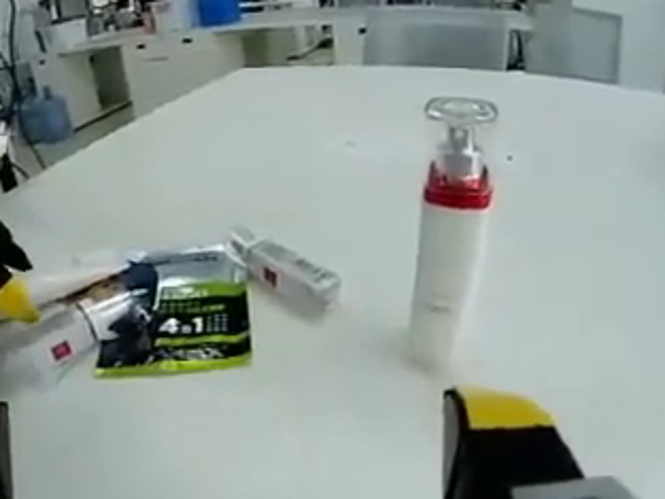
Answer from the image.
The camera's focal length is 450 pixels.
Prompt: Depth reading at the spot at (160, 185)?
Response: 547 millimetres.

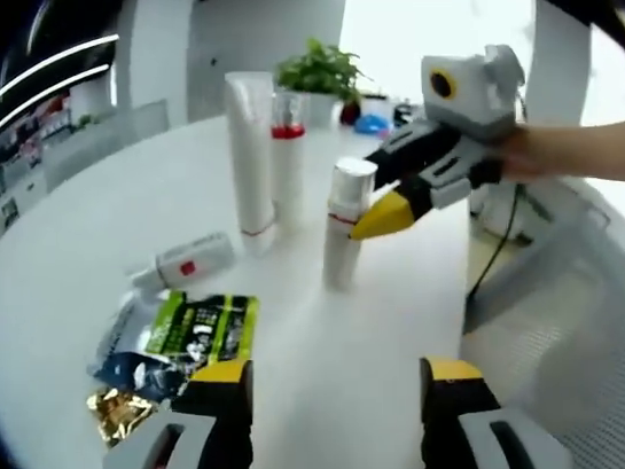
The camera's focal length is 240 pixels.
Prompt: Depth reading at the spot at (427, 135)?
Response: 183 millimetres.

